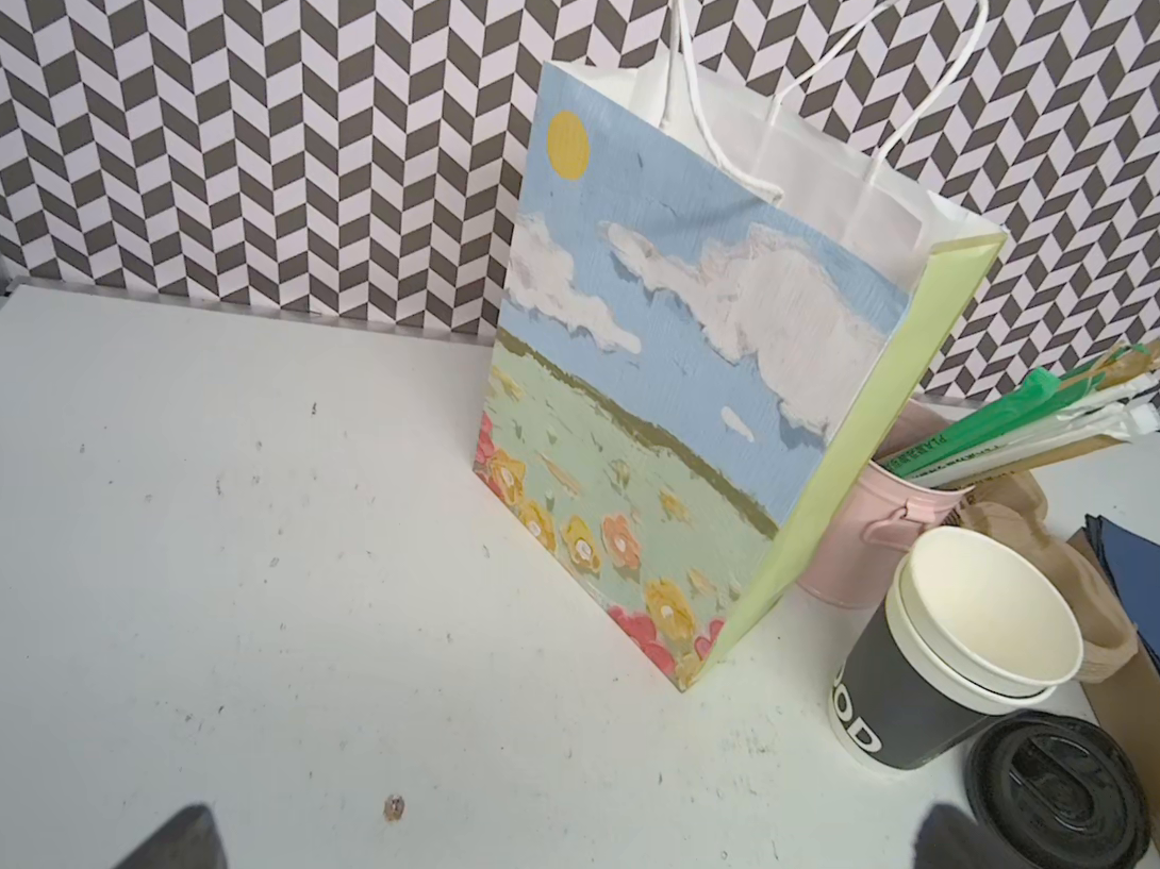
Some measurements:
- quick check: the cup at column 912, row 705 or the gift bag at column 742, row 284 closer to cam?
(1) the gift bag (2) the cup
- (1)
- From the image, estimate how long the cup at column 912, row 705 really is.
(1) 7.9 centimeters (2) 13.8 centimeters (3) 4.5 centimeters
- (2)
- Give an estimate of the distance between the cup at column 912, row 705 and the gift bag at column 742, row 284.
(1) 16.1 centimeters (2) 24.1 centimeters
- (2)
